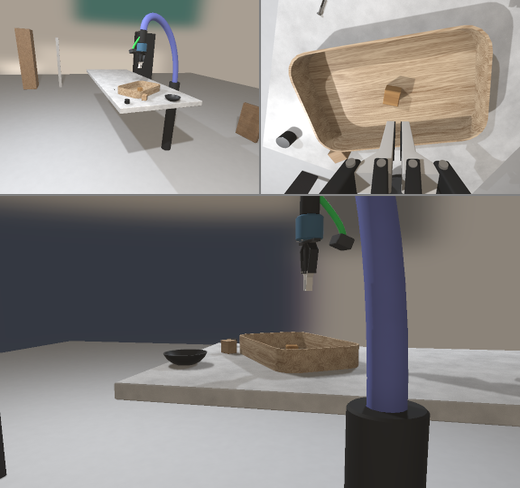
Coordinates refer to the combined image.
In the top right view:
Is the cube at x=392, y=95 or the cylinder nearer my end effector?
A) the cylinder B) the cube
B
Distance from the jaw tips to the block at x=338, y=156 along the approach axis?
A) 21.1 centimeters B) 4.6 centimeters C) 7.6 centimeters D) 12.7 centimeters
D
Which way should you move, and how far in each direction, so you point directly at the block at x=338, y=156?
A) right 12.3 centimeters; up 16.2 centimeters B) left 12.3 centimeters; up 16.2 centimeters C) left 12.3 centimeters; down 16.2 centimeters D) right 12.3 centimeters; down 16.2 centimeters
C
